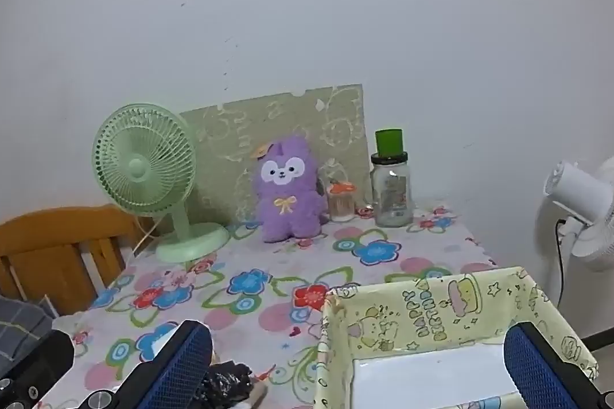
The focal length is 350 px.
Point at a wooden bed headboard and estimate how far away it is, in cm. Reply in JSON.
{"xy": [55, 256], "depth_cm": 77.4}
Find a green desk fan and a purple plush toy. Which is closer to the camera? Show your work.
Green desk fan: pixel (144, 147), depth ≈ 52.5 cm
Purple plush toy: pixel (291, 205), depth ≈ 67.7 cm
Comparison: 52.5 < 67.7
Closer: green desk fan
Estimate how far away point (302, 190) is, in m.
0.692
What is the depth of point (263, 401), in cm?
32.1
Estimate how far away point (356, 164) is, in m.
0.796
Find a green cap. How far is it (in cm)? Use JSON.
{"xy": [389, 142], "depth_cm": 64.6}
